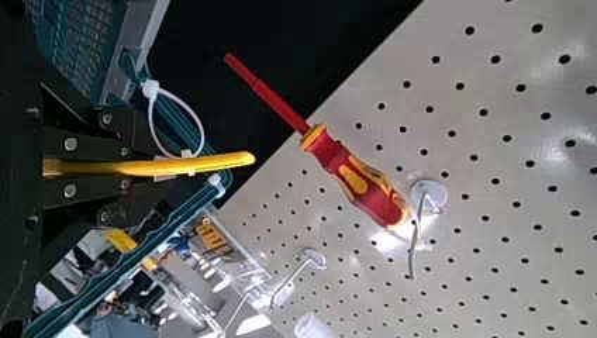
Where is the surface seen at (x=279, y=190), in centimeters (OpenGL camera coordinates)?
(-2.4, -2.8, -37.9)

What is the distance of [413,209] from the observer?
31.0cm

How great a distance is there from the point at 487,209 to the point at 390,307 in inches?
7.61

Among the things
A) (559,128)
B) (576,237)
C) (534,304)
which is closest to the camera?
(559,128)

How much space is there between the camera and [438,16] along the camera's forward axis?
0.226 m

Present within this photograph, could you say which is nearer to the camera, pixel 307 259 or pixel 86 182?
pixel 86 182

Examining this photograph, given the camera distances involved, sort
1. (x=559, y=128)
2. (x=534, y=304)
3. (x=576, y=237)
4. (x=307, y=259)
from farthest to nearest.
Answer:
(x=307, y=259)
(x=534, y=304)
(x=576, y=237)
(x=559, y=128)

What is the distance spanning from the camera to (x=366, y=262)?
0.375m

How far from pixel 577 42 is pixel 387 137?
144 millimetres

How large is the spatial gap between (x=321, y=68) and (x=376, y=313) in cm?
32.8

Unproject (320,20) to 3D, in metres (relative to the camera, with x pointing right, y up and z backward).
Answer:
(0.022, 0.151, -0.311)

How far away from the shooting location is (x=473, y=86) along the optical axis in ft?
0.782

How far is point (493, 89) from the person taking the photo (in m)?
0.234

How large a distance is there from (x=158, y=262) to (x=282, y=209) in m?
0.213

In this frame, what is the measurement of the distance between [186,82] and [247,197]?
0.607 feet

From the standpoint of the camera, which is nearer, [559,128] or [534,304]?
[559,128]

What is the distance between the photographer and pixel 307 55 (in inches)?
13.23

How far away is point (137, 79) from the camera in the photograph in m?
0.249

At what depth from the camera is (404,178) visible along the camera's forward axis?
0.300 m

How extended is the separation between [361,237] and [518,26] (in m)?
0.247

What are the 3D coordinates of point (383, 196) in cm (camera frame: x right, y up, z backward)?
(6.3, -2.1, -22.6)

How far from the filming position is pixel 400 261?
352 mm

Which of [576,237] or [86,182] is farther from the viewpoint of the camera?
[576,237]
